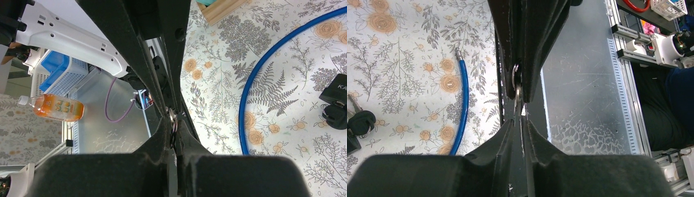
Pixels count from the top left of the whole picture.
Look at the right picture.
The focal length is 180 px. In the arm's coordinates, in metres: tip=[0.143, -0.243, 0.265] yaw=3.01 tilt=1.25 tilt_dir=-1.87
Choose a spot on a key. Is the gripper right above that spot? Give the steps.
Key: at (361, 123)
Going straight down, the gripper lands at: (466, 146)
Error right in the image ≈ -0.172 m
Error up in the image ≈ 0.027 m
Image right, in the arm's axes = (cos(yaw), sin(yaw)) = (cos(3.01), sin(3.01)) = (-0.991, 0.131)
Image up, in the arm's axes = (-sin(yaw), cos(yaw)) = (-0.131, -0.991)
Move = error right × image right + error up × image up = -0.172 × (-0.991, 0.131) + 0.027 × (-0.131, -0.991) = (0.167, -0.049) m
Goal = tip + move = (0.143, -0.243) + (0.167, -0.049) = (0.310, -0.292) m
Length of the move = √(0.167² + (-0.049)²) = 0.174 m
Lined up (within 0.02 m)? 0.174 ≥ 0.02, so no
